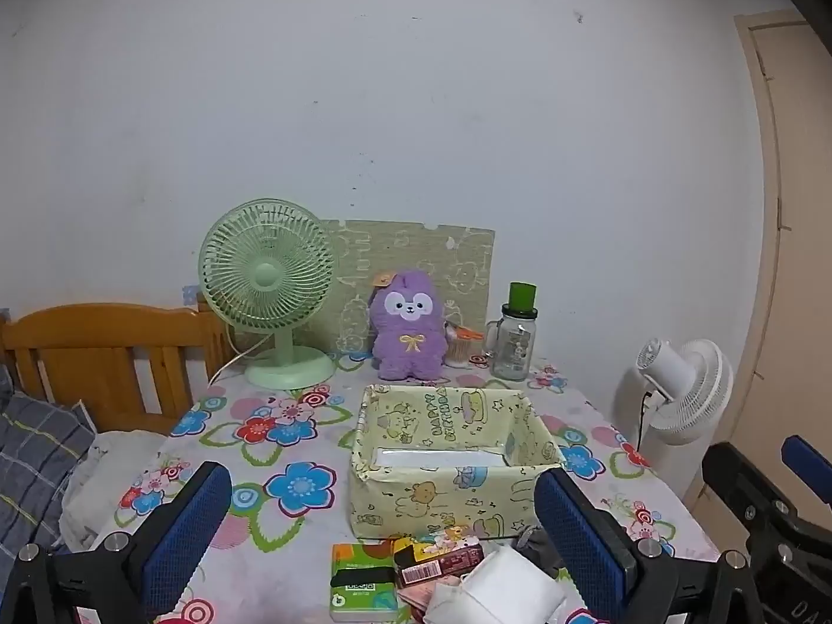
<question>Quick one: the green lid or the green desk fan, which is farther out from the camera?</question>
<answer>The green lid</answer>
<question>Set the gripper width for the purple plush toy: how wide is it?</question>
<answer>0.129 m</answer>
